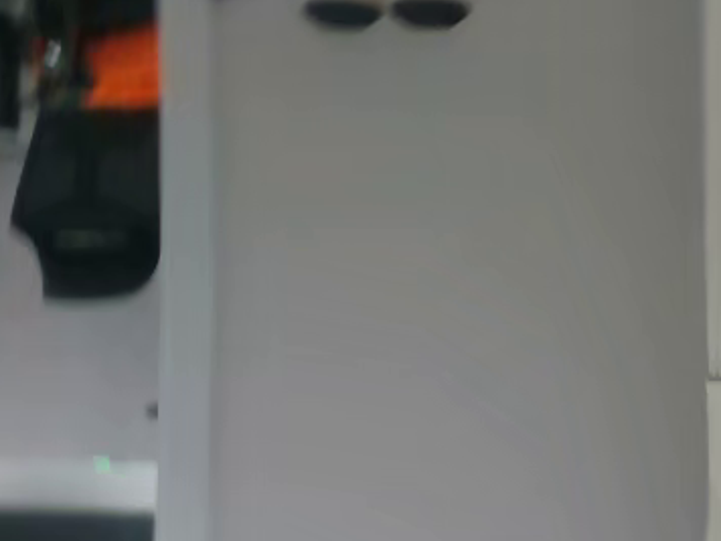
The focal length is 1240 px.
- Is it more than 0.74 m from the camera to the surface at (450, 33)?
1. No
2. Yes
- 2.
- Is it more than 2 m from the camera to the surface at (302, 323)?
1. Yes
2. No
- 2.
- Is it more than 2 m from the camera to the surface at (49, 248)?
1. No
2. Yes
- 2.
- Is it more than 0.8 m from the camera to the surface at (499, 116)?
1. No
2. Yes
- 2.
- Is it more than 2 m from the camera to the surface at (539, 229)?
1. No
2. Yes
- 1.
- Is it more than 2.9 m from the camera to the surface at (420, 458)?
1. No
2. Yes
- 1.
